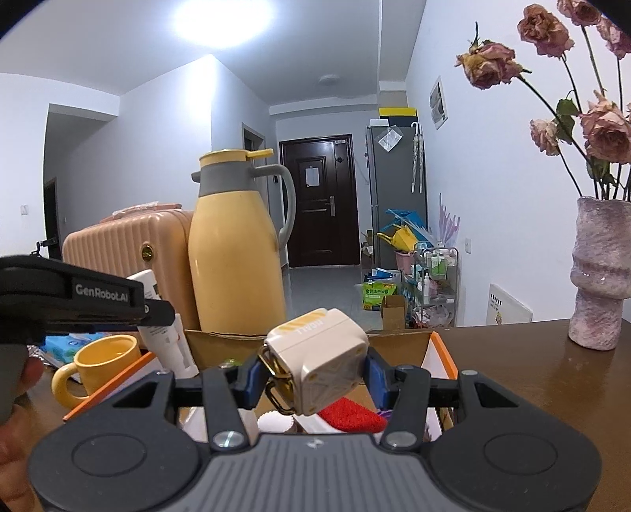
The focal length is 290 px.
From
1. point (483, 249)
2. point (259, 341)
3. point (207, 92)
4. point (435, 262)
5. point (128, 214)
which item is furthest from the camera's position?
point (207, 92)

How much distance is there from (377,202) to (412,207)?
352 millimetres

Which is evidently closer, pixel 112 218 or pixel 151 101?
pixel 112 218

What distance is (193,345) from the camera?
0.372m

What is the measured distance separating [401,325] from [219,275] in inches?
70.73

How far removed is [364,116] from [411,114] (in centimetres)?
167.6

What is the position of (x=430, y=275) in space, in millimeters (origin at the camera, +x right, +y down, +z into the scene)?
(741, -58, 1816)

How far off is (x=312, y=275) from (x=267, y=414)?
4.073 meters

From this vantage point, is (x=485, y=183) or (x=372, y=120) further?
(x=372, y=120)

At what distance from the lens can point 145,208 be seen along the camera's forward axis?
0.462 meters

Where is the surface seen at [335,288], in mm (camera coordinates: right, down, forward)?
(235, 51, 3610)

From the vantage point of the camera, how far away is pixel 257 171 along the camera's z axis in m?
0.393

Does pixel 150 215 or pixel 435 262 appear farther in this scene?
pixel 435 262

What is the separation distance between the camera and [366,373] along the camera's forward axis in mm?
124

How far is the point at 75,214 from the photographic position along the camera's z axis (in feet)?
9.319

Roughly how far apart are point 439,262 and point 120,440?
189.4cm

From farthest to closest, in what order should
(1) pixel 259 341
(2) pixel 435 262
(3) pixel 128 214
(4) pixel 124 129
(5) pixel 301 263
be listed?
(5) pixel 301 263
(4) pixel 124 129
(2) pixel 435 262
(3) pixel 128 214
(1) pixel 259 341

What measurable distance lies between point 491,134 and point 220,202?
50.80 inches

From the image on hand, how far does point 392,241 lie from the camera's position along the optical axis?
255.9 centimetres

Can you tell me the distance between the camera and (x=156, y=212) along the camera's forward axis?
1.310ft

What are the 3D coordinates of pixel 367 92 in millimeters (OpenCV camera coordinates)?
(737, -2799, 3560)

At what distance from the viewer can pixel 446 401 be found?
0.088 meters

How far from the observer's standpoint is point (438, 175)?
2118 millimetres
